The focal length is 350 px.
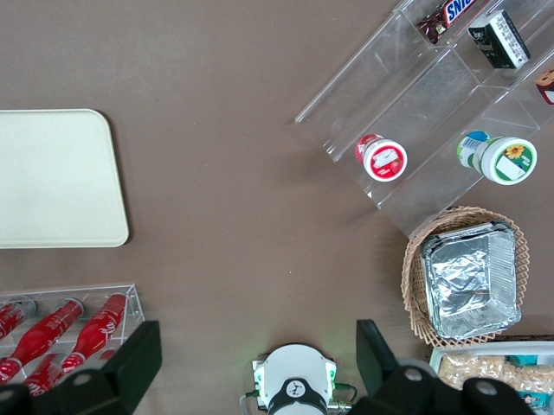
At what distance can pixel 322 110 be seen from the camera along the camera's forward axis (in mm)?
584

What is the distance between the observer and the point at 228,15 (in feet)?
1.770

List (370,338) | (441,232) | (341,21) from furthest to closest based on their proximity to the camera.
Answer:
(441,232), (341,21), (370,338)

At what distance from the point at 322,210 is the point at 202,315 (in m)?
0.337

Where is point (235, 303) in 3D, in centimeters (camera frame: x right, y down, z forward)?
(-9.6, 20.3, 71.0)

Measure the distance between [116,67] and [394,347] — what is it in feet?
2.604

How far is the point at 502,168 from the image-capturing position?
0.390 metres

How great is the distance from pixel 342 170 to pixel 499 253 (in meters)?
0.300

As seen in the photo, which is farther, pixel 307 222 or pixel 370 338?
pixel 307 222

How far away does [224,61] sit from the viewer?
56.1 centimetres

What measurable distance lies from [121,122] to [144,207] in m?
0.157

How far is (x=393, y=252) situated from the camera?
2.212 feet

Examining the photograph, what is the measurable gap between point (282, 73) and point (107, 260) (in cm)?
48.7

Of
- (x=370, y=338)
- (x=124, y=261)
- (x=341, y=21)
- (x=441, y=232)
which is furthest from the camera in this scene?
(x=124, y=261)

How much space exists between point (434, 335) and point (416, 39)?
0.524 meters

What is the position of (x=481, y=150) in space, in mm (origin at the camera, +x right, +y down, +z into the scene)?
(238, -66, 413)

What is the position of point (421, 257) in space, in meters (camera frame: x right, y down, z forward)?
(0.241, 0.091, 0.596)

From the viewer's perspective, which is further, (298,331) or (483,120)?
(298,331)

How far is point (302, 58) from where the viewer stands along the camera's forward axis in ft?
1.835

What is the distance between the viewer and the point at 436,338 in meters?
0.651

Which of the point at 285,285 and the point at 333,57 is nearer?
the point at 333,57

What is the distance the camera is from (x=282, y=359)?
0.717m

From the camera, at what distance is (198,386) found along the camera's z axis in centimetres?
78.4
